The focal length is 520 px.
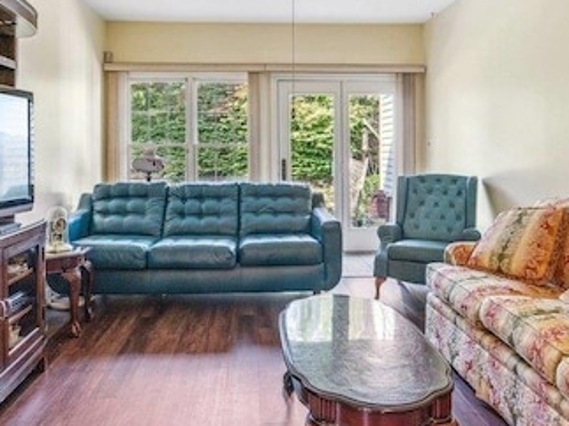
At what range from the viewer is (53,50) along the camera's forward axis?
4170 millimetres

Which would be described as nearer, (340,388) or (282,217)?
(340,388)

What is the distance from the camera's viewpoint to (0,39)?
10.2 feet

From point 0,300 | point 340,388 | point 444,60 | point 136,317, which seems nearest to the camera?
point 340,388

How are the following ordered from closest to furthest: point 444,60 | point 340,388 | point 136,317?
point 340,388 < point 136,317 < point 444,60

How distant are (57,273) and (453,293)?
2448 mm

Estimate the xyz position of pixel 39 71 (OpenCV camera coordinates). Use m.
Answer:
(-1.87, -1.09, 3.89)

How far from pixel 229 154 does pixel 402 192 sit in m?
2.17

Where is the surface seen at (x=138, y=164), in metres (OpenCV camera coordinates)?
(-1.41, -0.48, 5.01)

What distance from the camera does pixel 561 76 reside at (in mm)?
3366

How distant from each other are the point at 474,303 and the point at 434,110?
349cm

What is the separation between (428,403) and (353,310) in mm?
895

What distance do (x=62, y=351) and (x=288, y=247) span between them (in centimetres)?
167

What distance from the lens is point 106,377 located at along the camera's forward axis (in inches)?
116

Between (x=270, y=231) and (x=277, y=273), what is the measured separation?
0.52 meters

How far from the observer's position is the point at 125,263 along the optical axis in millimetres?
3899

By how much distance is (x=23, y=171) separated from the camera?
117 inches

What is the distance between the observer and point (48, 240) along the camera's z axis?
12.0ft

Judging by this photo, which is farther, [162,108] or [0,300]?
[162,108]

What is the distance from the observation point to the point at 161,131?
583cm

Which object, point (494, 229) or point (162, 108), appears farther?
point (162, 108)

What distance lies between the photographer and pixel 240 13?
5275mm

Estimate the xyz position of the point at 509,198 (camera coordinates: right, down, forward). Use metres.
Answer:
(1.80, -0.13, 4.18)
